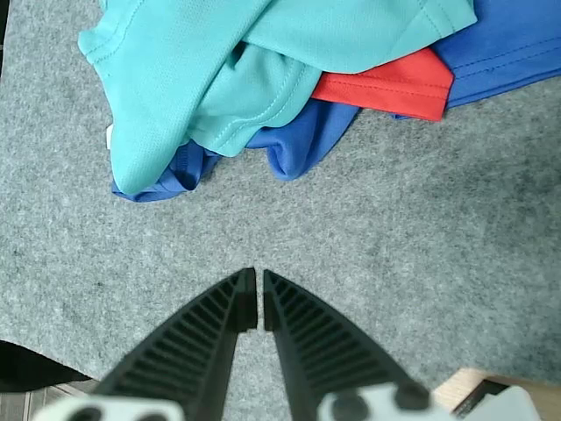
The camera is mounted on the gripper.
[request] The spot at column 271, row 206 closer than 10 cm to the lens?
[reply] Nope.
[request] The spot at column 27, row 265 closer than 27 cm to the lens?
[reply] Nope.
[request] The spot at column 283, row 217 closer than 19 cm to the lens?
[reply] Nope.
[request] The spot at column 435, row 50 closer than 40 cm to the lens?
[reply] Yep.
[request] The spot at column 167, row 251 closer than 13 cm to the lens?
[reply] Nope.
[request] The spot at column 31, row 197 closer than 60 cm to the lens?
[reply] Yep.
